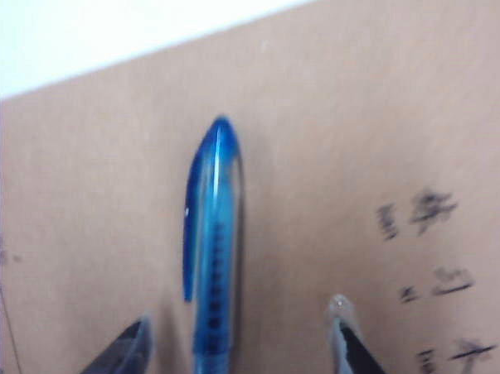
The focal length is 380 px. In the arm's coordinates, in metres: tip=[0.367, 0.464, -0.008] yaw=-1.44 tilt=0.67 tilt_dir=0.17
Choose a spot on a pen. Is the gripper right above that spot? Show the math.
Pen: pixel (215, 179)
Spot straight below the gripper: (243, 303)
Offset right in the picture ≈ -0.009 m
Offset up in the picture ≈ 0.039 m
Picture right, in the arm's axes = (cos(yaw), sin(yaw)) = (cos(-1.44), sin(-1.44)) = (0.130, -0.991)
Picture up, in the arm's axes = (-sin(yaw), cos(yaw)) = (0.991, 0.130)
Move = offset right * picture right + offset up * picture up = -0.009 * (0.130, -0.991) + 0.039 * (0.991, 0.130) = (0.037, 0.014) m
Goal = tip + move = (0.367, 0.464) + (0.037, 0.014) = (0.404, 0.478) m
Length of the move = sqrt(0.037^2 + 0.014^2) = 0.040 m
Lined up (within 0.02 m)? 0.040 >= 0.02, so no
